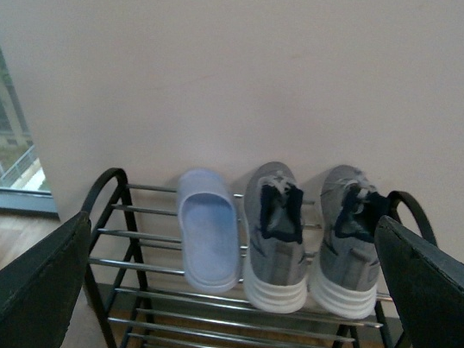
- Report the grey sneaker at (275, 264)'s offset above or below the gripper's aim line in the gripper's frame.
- 0.265 m down
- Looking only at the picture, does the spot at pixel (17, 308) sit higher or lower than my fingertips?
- Lower
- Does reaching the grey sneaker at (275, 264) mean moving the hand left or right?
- Right
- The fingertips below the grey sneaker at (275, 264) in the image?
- No
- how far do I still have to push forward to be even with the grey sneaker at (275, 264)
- Around 0.216 m
